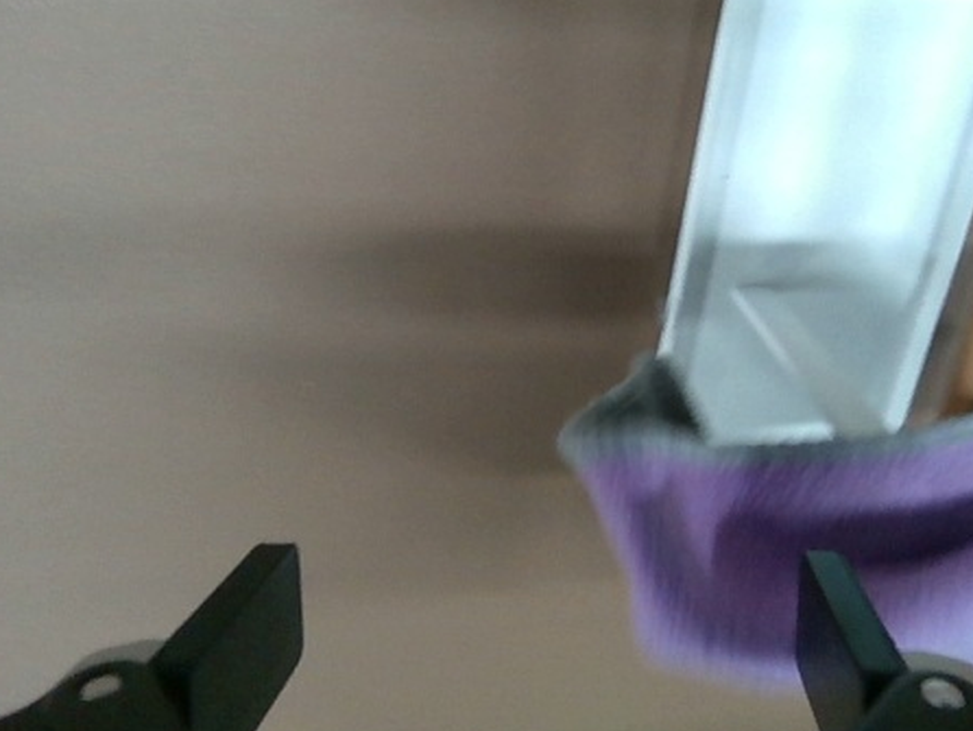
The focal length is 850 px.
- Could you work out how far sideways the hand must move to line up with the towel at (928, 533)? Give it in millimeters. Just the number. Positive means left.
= -81
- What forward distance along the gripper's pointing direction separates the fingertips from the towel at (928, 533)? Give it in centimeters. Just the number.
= 2.3
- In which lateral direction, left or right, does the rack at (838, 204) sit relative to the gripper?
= right
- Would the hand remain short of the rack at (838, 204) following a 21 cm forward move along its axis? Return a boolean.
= false
